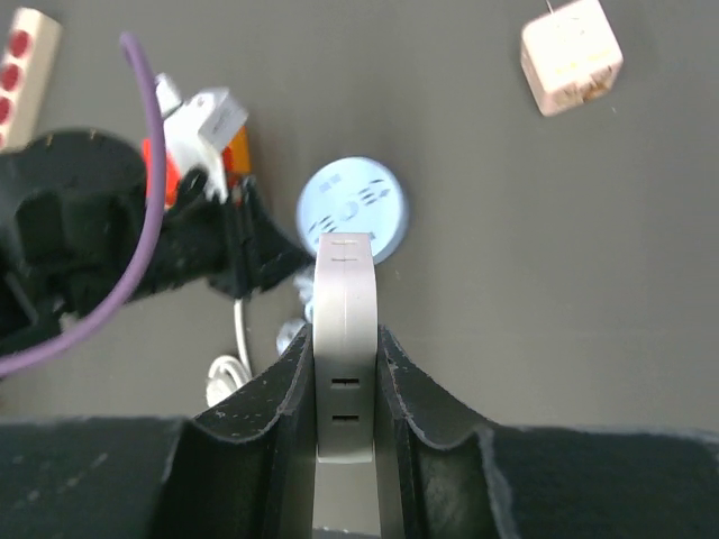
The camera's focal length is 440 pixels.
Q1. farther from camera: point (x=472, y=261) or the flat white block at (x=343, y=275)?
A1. point (x=472, y=261)

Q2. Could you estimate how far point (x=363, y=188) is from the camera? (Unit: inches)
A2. 15.9 inches

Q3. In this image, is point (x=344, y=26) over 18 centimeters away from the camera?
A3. yes

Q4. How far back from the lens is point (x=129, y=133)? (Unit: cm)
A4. 53.6 centimeters

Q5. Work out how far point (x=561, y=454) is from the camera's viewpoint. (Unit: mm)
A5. 33 millimeters

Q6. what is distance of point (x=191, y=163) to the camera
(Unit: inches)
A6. 12.7 inches

